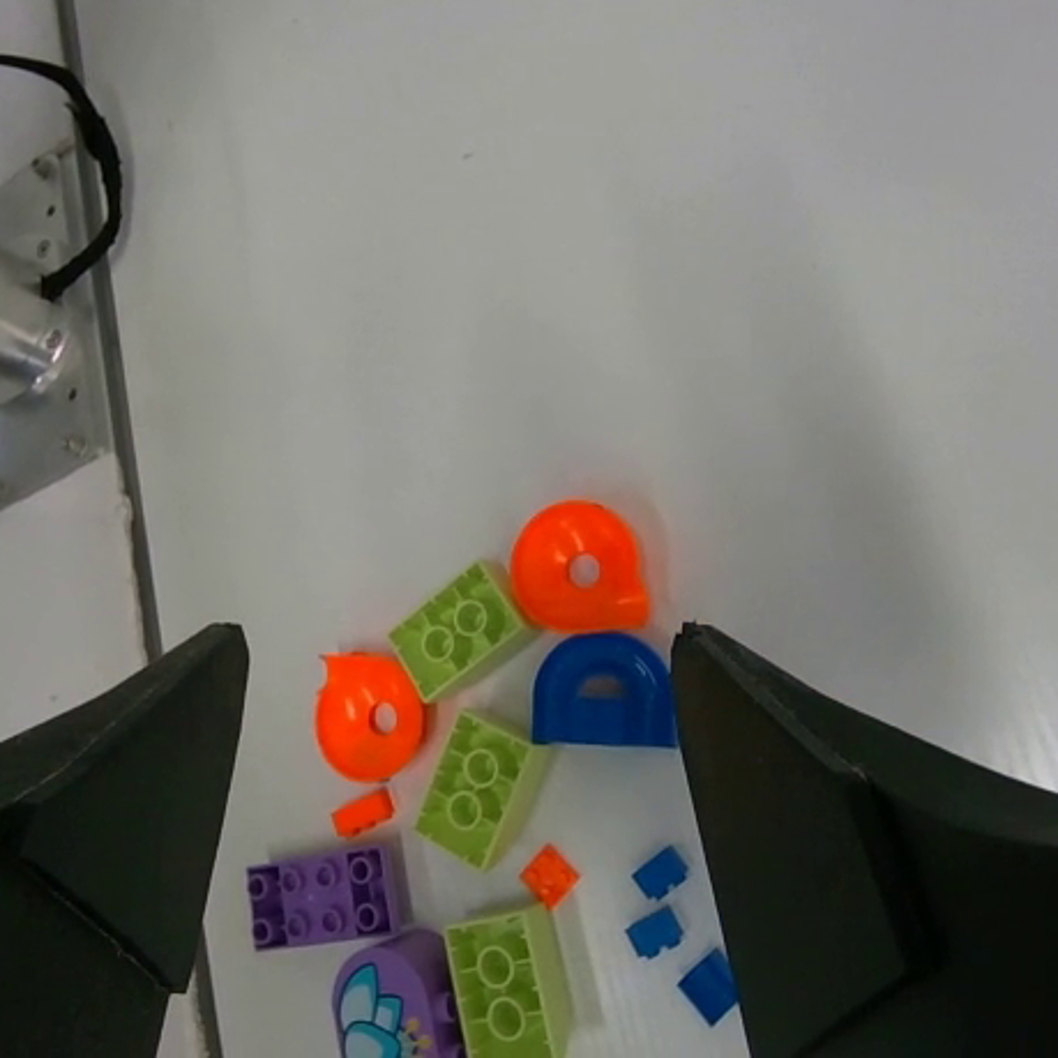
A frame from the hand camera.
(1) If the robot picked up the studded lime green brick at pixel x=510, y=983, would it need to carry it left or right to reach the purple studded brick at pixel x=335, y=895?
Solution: Left.
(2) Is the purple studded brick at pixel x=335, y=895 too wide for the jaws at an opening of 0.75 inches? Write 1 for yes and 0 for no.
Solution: 1
